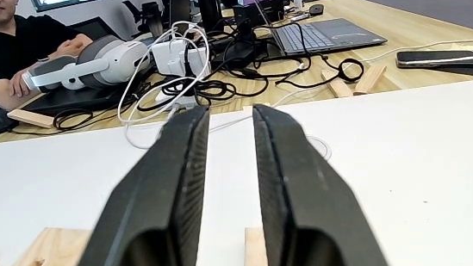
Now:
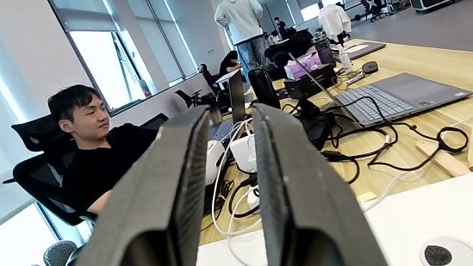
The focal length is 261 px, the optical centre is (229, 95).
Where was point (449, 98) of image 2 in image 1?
[366, 42]
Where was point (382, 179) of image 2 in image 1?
[281, 94]
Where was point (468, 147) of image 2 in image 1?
[360, 78]
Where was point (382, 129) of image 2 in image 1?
[300, 59]
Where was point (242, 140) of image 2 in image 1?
[165, 43]
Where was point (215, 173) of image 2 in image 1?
[131, 72]
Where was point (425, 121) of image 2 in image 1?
[338, 57]
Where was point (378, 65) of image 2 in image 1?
[324, 9]
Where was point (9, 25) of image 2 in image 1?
out of view
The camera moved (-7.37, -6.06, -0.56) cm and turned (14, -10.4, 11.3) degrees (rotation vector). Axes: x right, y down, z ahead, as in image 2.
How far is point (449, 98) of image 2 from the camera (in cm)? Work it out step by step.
In image 1: (366, 42)
Lens distortion: small
Without the rotation = (366, 42) rotated by (-14, 10.4, -11.3) degrees = (419, 71)
Disparity in x = 419 - 449 = -30 px
Pixels from centre = 419 - 229 = 190 px
Depth = (focal length * move right - pixels from centre * move ahead) / disparity = (261 * (-7.37) - 190 * (-0.56)) / (-30) = (-1923.57 - (-106.4)) / (-30) = -1817.17 / (-30) = 60.6 cm
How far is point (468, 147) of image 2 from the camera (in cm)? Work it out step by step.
In image 1: (360, 78)
Lens distortion: small
Without the rotation = (360, 78) rotated by (-14, 10.4, -11.3) degrees = (426, 110)
Disparity in x = 426 - 468 = -42 px
Pixels from centre = 426 - 229 = 197 px
Depth = (focal length * move right - pixels from centre * move ahead) / disparity = (261 * (-7.37) - 197 * (-0.56)) / (-42) = (-1923.57 - (-110.32)) / (-42) = -1813.25 / (-42) = 43.2 cm
